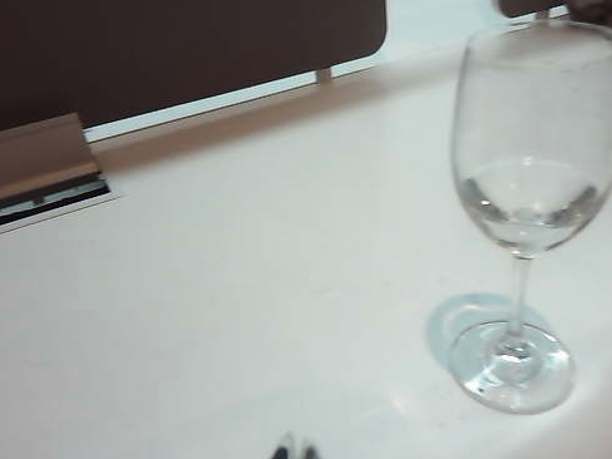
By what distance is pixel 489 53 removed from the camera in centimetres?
25.8

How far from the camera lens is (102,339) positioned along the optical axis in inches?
16.65

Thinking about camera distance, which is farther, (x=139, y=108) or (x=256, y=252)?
(x=139, y=108)

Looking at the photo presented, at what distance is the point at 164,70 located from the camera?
0.693 m

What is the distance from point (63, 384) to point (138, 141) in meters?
0.382

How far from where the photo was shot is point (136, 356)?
1.324 ft

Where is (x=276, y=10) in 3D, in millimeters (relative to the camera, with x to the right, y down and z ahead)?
(-36, -270, 715)

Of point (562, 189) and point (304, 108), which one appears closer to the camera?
point (562, 189)

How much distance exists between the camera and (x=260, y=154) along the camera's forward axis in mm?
639

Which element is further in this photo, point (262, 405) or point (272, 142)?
point (272, 142)

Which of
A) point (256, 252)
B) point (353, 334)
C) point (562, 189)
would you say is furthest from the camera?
point (256, 252)

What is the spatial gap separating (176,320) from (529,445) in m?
0.257

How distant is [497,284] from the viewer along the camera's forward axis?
417mm

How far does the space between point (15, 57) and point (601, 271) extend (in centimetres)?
59.7

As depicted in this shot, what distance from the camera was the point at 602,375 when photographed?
1.106 ft

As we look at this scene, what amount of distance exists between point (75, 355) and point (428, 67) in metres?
0.610

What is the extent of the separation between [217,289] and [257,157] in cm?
22.3

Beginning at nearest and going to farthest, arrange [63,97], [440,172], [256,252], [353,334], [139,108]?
1. [353,334]
2. [256,252]
3. [440,172]
4. [63,97]
5. [139,108]

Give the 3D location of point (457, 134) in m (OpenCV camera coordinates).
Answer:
(0.071, -0.044, 0.263)

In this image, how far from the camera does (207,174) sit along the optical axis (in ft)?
2.018

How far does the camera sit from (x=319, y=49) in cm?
76.7

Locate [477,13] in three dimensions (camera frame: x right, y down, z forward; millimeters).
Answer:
(303, -383, 999)

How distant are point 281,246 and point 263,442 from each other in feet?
0.635
